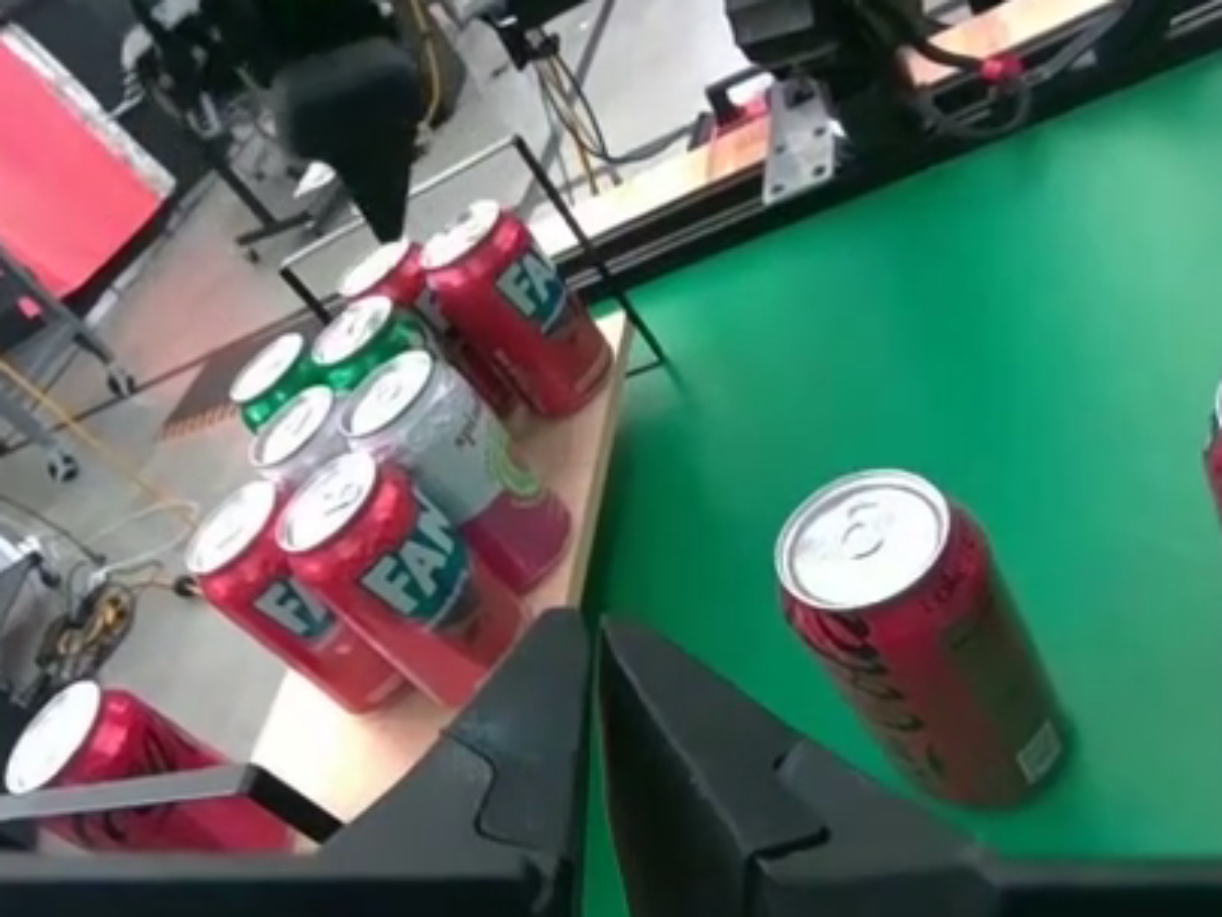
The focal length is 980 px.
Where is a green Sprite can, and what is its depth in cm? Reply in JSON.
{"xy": [376, 331], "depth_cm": 51.7}
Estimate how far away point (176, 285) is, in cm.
507.2
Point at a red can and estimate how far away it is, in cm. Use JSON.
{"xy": [503, 295], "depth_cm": 54.3}
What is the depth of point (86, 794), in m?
0.35
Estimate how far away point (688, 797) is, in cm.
7.0
